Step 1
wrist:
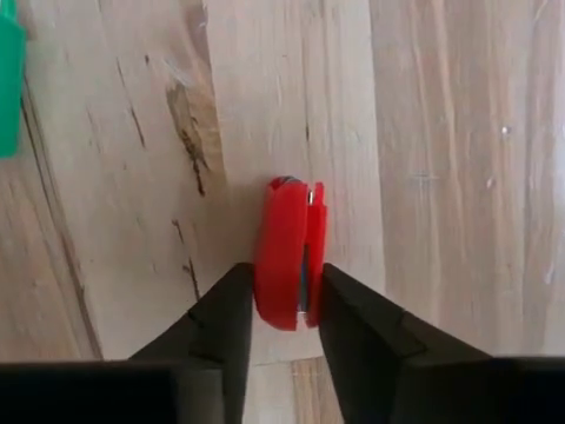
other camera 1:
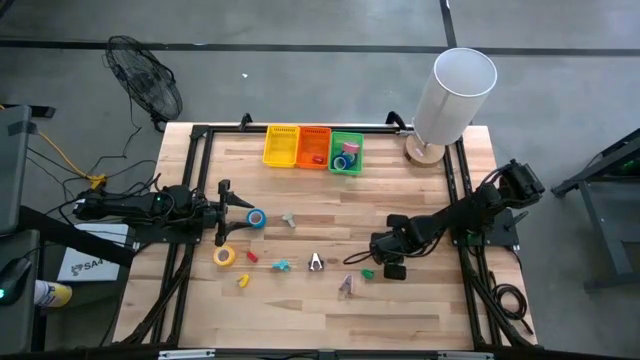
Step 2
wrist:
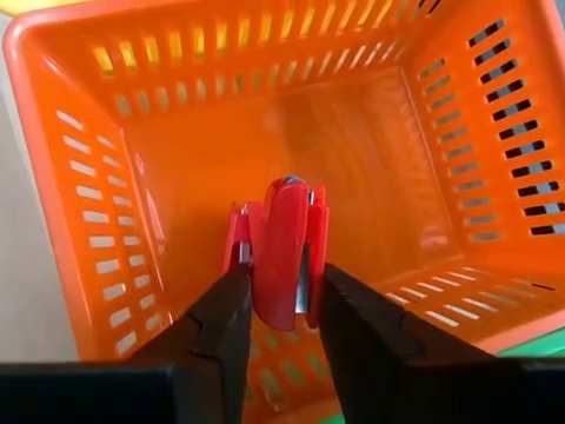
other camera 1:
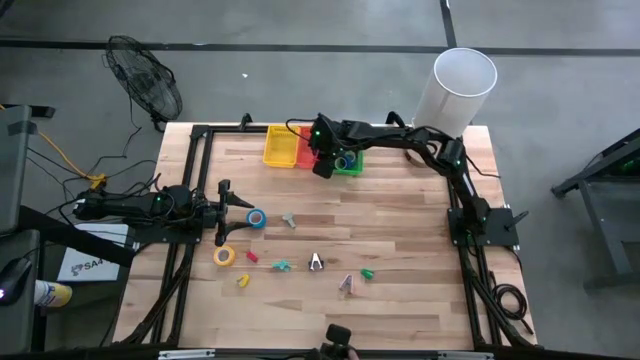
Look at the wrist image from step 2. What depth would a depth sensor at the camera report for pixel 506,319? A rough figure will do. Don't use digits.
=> One hundred eleven millimetres.
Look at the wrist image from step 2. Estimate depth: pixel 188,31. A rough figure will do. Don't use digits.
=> One hundred nine millimetres.
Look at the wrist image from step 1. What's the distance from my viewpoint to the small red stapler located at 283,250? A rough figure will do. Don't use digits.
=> Ninety-three millimetres.
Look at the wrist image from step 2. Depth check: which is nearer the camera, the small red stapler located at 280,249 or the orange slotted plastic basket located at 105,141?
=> The small red stapler.
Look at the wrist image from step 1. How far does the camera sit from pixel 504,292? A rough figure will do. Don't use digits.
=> One hundred twenty-four millimetres.
